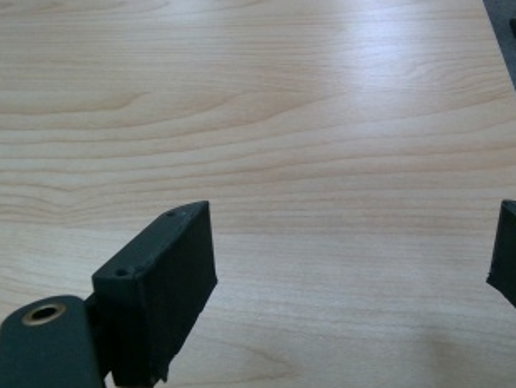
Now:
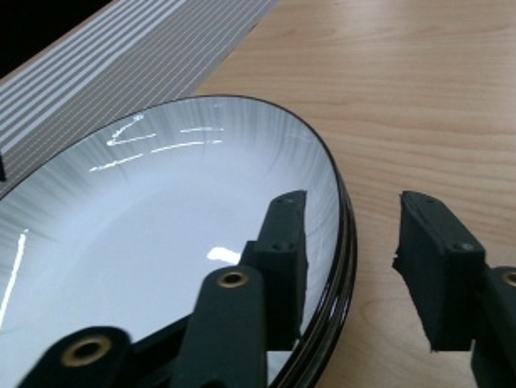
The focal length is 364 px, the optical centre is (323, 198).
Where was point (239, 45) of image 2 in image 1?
out of view
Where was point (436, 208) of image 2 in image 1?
on the gripper
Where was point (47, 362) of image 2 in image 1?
on the gripper
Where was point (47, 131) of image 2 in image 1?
out of view
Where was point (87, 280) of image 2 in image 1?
out of view
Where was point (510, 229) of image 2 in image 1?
[26, 206]
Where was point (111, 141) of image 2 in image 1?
out of view
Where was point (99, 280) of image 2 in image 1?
out of view
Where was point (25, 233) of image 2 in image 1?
out of view
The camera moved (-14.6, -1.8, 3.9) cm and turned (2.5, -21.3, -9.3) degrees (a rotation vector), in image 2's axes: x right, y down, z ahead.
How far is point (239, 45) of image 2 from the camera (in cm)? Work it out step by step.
Same point in image 1: out of view, so can't triangulate
Depth: about 33.6 cm
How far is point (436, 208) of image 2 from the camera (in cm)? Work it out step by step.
Same point in image 1: it moves with the camera, so can't triangulate
Depth: about 9.3 cm
